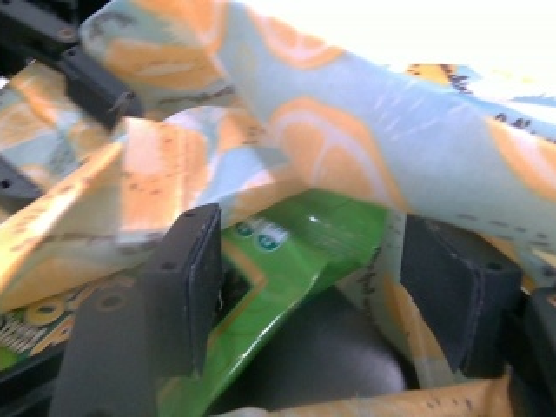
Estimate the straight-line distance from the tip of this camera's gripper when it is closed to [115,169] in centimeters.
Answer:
6.2

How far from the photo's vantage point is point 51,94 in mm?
162

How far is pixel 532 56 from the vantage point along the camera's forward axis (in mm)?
236

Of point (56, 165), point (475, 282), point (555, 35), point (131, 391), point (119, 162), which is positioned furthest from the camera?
point (555, 35)

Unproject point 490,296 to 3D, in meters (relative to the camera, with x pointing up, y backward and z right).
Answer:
(-0.017, -0.072, 0.041)

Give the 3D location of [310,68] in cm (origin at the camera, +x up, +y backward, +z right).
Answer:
(3.5, -9.4, 0.8)

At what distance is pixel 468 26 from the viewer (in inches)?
10.33

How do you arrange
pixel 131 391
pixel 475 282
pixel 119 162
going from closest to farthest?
pixel 131 391 → pixel 475 282 → pixel 119 162

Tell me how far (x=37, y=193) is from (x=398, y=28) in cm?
26.0

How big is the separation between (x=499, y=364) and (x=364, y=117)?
5.9 cm

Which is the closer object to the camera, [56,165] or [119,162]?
[119,162]

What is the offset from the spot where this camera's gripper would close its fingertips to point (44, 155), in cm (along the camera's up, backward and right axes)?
(2.8, -3.9, -10.3)

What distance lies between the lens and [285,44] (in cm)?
9.8

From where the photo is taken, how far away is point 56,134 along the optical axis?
156 millimetres

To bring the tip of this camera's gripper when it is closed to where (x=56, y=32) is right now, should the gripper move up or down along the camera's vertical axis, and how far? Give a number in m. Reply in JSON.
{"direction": "up", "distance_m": 0.078}

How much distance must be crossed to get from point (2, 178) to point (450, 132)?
0.438 feet

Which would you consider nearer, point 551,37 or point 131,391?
point 131,391

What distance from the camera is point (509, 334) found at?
0.072 m

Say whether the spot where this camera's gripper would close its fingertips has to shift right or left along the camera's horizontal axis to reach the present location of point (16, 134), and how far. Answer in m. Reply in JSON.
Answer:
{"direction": "left", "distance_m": 0.116}

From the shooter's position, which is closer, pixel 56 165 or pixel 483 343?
pixel 483 343

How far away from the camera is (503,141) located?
70 mm

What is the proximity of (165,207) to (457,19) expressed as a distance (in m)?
0.265

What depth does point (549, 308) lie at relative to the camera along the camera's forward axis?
0.212ft

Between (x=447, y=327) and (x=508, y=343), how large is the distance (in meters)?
0.012

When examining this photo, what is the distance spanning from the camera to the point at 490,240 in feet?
0.272

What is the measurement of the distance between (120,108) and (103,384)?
12.5 cm

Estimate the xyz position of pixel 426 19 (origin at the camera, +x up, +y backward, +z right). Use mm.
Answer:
(139, -275, 109)
